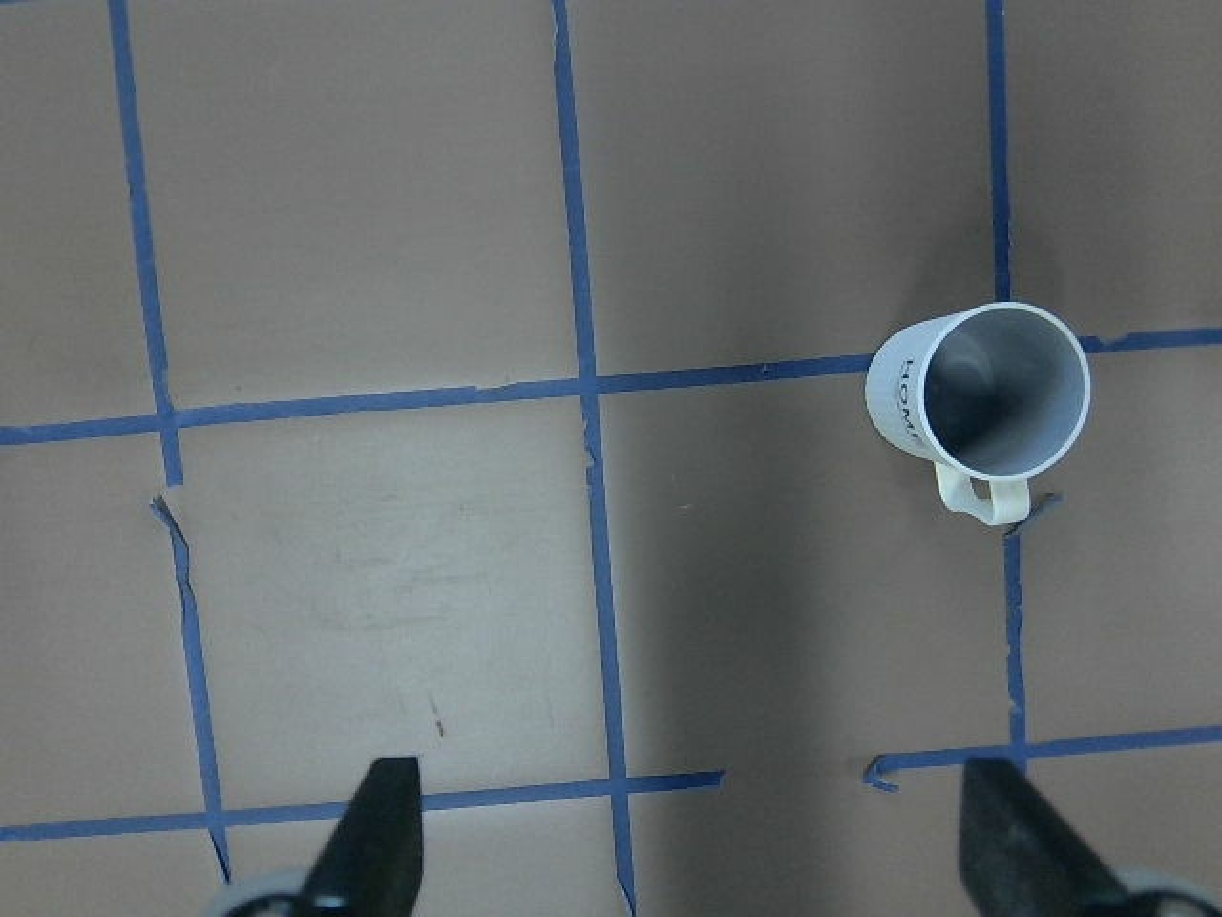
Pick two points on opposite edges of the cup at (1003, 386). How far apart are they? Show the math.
True size: about 8.7 cm
Edge pixels: (924, 458), (1069, 328)
Size in the image = sqrt((1069 - 924)^2 + (458 - 328)^2) = 195 px
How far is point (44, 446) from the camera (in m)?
0.503
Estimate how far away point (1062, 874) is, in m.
0.112
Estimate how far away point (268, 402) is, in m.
0.503
